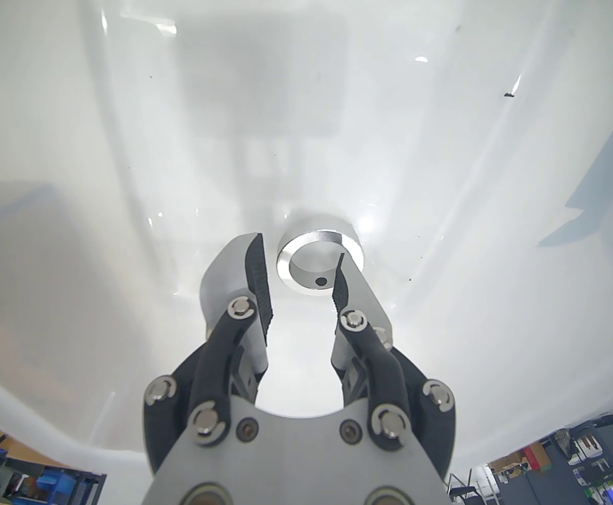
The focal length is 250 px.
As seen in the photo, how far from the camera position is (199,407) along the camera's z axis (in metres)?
0.059

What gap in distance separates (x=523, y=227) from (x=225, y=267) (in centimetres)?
17.8

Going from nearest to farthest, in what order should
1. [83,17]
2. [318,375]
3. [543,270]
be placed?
[83,17], [543,270], [318,375]

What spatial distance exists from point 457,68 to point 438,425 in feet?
0.432

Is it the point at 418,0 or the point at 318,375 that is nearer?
the point at 418,0

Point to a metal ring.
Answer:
(319,228)

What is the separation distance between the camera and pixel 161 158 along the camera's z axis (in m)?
0.113

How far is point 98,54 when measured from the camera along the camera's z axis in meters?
0.087

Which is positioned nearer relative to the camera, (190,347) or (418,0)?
(418,0)

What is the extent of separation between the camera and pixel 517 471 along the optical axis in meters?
3.373

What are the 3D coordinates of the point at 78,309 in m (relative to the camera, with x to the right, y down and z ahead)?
(-0.133, 0.033, 0.131)

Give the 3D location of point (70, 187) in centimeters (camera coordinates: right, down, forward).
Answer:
(-12.5, -3.4, 11.9)

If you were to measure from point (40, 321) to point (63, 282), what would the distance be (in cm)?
2.3

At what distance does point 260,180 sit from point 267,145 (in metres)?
0.017

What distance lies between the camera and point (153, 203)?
0.126 m

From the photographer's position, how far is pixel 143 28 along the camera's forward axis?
0.278ft

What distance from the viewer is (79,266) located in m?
0.133

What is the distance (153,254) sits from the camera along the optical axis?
0.146m
